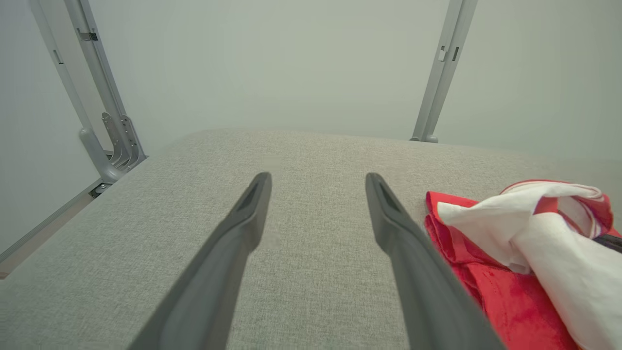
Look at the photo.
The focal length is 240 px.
1. Of pixel (404, 16) and pixel (431, 125), which has the smaller depth?
Of pixel (404, 16) and pixel (431, 125), the one in front from the camera's view is pixel (404, 16).
2. In this picture, how far from the camera is the garment located at (486, 291)?
The garment located at (486, 291) has a depth from the camera of 18 centimetres.
3. Who's farther from the camera here, pixel (381, 212) or pixel (243, 89)?
Depth comparison of pixel (381, 212) and pixel (243, 89): the farther is pixel (243, 89).
4. Camera distance of pixel (293, 106)?
The estimated depth of pixel (293, 106) from the camera is 74 centimetres.
5. does pixel (107, 20) sit further than 200 centimetres away from the lens
no
6. Distance of pixel (551, 113) from the lens?
From where the picture was taken, pixel (551, 113) is about 67 centimetres away.
